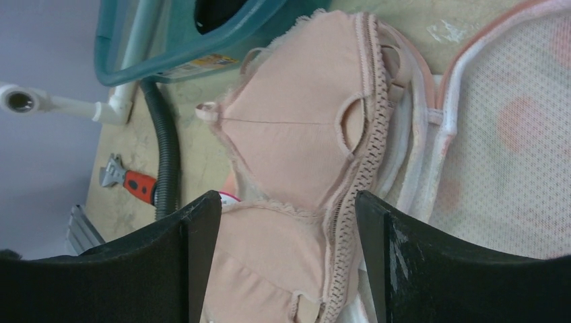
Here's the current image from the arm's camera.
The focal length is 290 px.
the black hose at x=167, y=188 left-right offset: 15 cm left.
